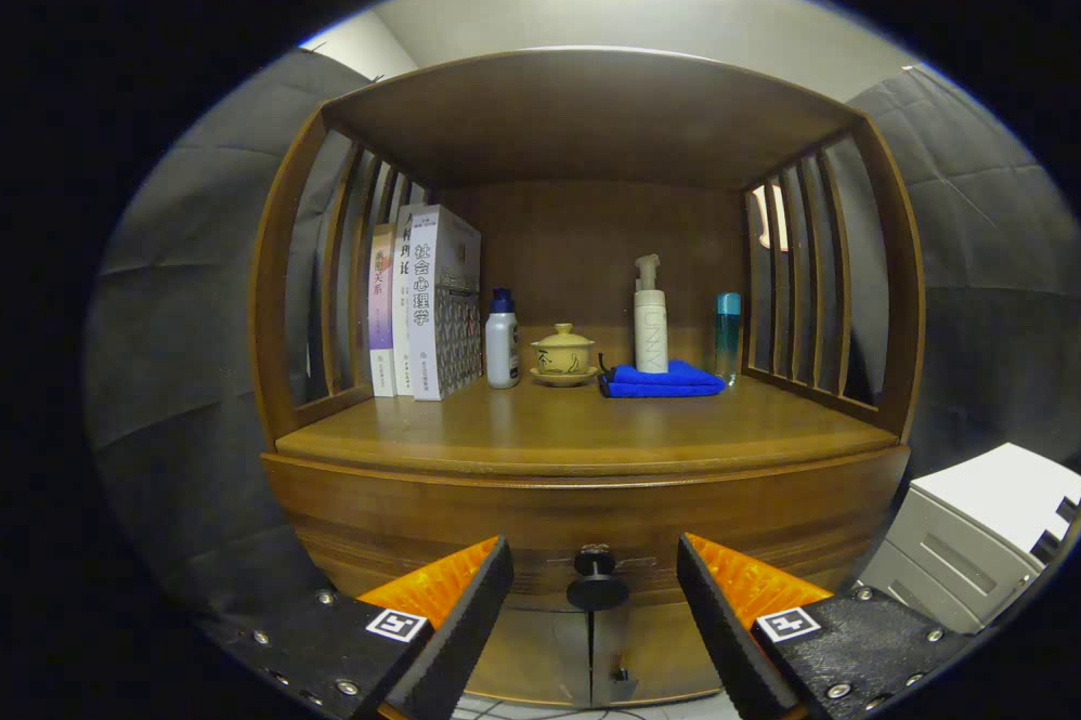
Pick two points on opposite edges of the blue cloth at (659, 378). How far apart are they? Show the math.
Real span ≈ 12.8 cm
Edges: (605, 380), (716, 376)
Span in the image = √((716 - 605)² + (380 - 376)²) = 111 px
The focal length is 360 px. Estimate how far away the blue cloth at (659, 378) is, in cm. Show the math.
Depth = focal length · real span / span in the image = 360 · 12.8 / 111 = 41.5 cm
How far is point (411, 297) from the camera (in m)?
0.333
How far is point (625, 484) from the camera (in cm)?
20.7
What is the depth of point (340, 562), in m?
0.214
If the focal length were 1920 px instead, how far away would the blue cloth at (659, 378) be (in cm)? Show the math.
Depth = focal length · real span / span in the image = 1920 · 12.8 / 111 = 221.4 cm
